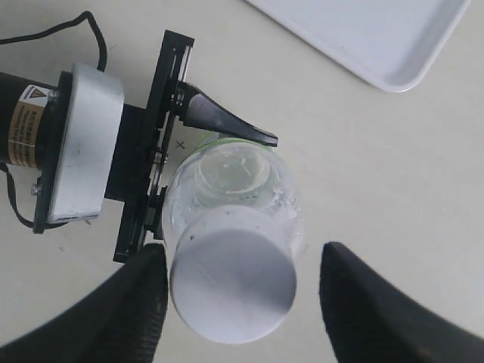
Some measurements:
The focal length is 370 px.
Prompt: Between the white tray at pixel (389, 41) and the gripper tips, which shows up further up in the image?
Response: the white tray at pixel (389, 41)

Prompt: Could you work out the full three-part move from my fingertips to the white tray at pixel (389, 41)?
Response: 14.0 centimetres to the right, 6.1 centimetres up and 26.9 centimetres forward

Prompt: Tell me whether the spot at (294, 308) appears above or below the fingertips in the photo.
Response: below

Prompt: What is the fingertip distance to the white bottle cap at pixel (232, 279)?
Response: 1.8 centimetres

